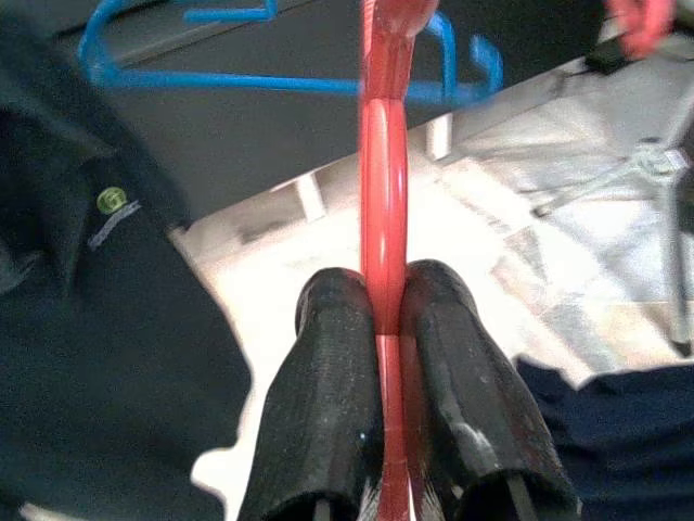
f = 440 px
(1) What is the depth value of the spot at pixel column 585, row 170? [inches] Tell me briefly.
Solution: In camera coordinates, the spot at pixel column 585, row 170 has a depth of 44.5 inches.
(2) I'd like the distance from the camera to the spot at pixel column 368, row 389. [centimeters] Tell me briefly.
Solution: Along the camera's viewing axis, the spot at pixel column 368, row 389 is 6.2 centimeters out.
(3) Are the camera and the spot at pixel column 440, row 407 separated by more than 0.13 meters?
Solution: nope
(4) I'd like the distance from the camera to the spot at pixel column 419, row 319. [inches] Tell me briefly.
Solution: From the lens, the spot at pixel column 419, row 319 is about 2.9 inches away.
